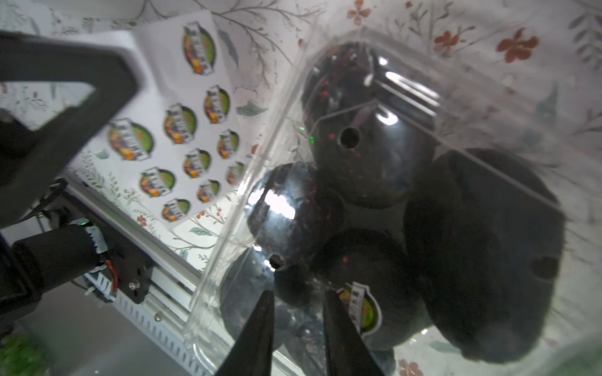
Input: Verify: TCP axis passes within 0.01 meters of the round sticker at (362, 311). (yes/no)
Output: No.
